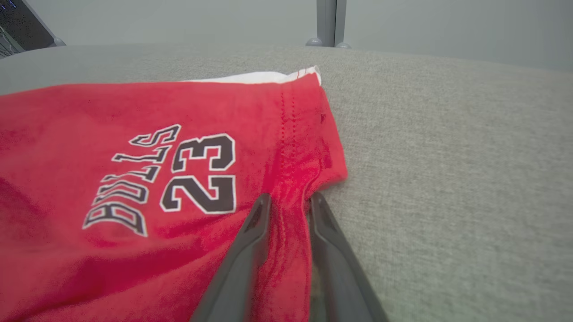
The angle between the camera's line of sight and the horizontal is 47°.
